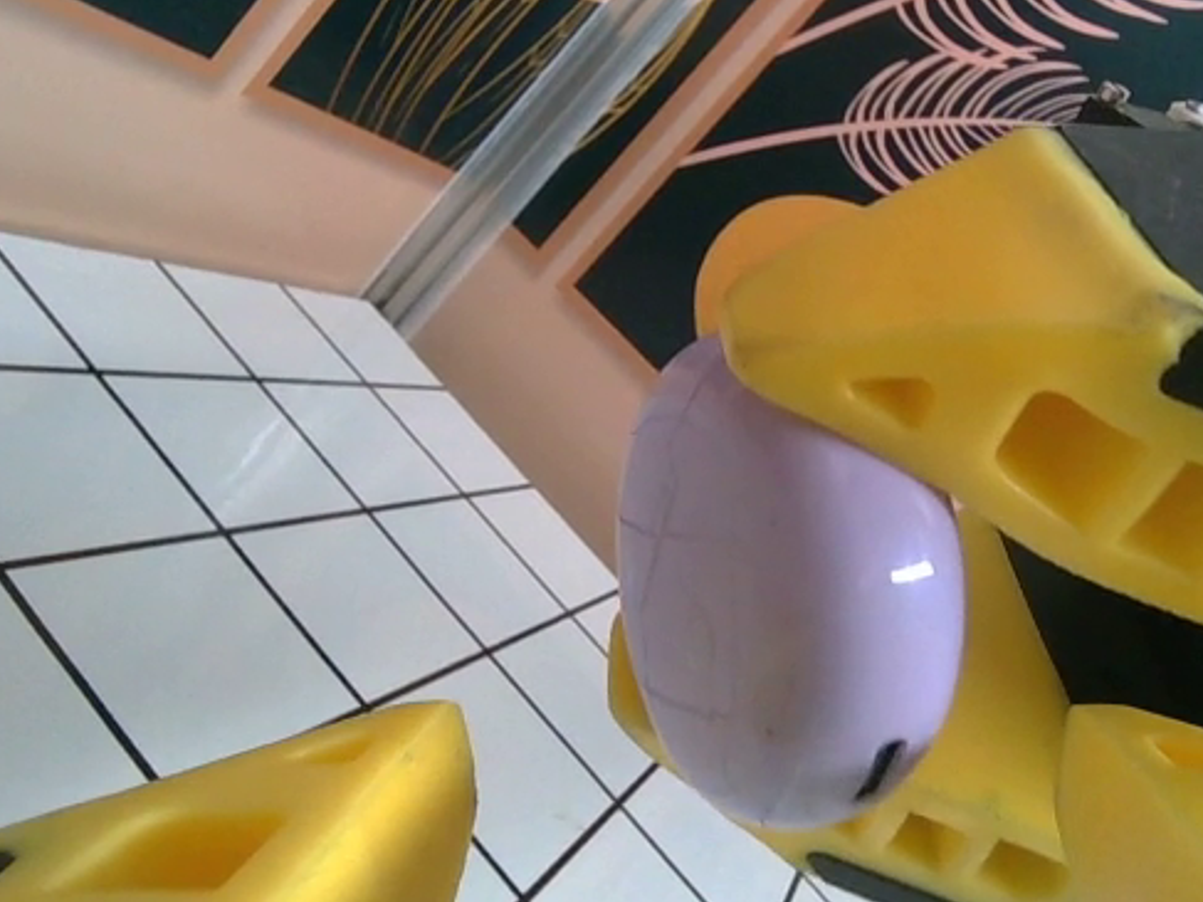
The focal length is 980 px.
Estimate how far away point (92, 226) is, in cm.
53.3
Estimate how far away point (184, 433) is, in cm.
45.2
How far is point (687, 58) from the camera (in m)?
0.769
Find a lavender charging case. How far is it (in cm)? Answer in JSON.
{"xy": [794, 586], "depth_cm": 8.0}
